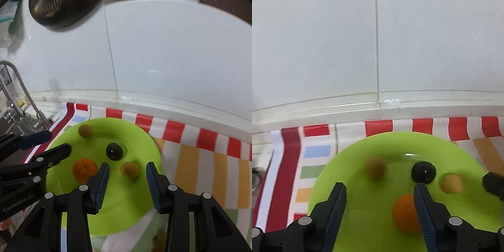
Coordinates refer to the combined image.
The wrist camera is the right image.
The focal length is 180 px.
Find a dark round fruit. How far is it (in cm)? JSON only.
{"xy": [423, 173], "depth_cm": 20.0}
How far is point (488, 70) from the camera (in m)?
0.243
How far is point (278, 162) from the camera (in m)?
0.245
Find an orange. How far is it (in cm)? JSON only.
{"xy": [405, 216], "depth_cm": 15.5}
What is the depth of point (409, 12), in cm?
17.7
